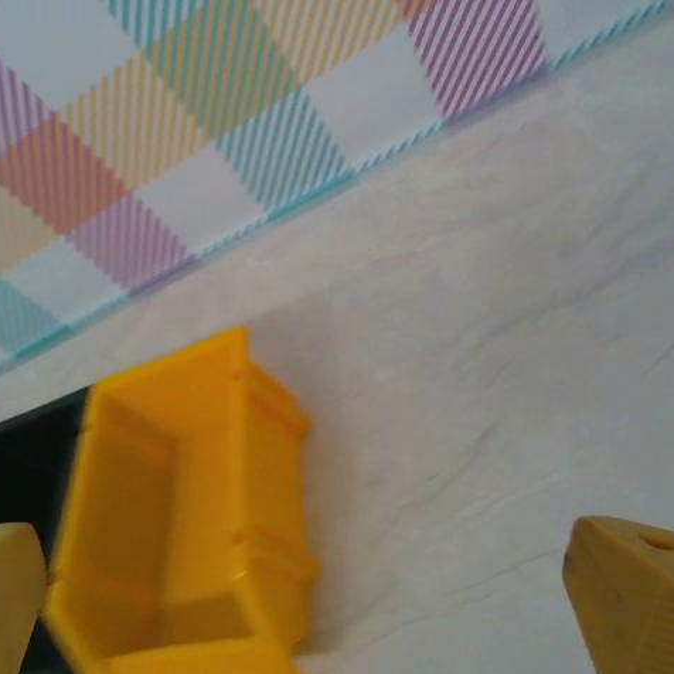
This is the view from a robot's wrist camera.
Question: Shift needed to aim at the orange bin seen at 184,567, excluding any forward motion? Roughly is fine.
Answer: left 7 cm, down 20 cm

